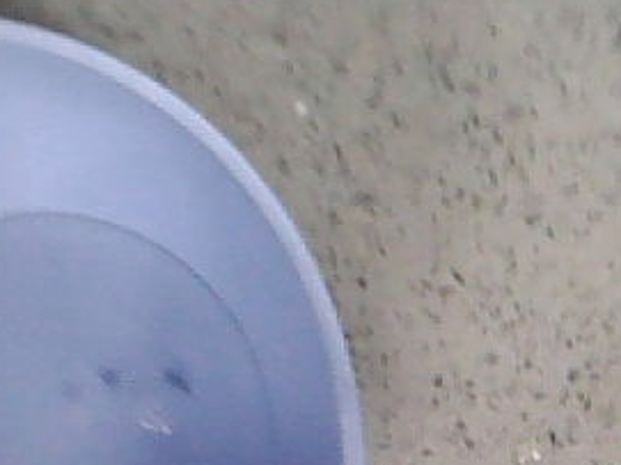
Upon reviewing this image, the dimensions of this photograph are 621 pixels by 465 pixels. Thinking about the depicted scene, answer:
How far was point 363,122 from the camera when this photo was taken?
24.5cm

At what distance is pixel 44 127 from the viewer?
21.0cm

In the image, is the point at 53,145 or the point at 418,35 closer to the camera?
the point at 53,145

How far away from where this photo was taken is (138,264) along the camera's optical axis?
23.2 centimetres

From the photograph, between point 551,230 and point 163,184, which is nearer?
point 163,184

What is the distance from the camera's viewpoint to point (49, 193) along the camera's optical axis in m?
0.232

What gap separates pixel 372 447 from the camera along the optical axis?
23.5cm

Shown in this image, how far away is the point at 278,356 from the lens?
0.658 feet

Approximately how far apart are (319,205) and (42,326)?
64 mm

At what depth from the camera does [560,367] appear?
0.759 ft

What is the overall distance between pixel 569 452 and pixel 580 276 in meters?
0.037

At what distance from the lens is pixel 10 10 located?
26.1 centimetres

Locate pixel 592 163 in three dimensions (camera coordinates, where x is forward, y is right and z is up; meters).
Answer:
(0.237, 0.059, 0.014)

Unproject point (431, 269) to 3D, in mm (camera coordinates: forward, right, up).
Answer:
(238, 26, -8)

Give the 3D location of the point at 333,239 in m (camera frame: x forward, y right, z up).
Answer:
(0.242, 0.005, -0.002)

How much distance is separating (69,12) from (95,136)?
6.5 centimetres

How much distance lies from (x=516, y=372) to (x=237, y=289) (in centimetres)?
6.3

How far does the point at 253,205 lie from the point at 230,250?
0.030 metres

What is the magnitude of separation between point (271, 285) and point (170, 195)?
0.033 meters

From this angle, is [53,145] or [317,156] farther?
[317,156]

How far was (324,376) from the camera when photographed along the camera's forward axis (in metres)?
0.171
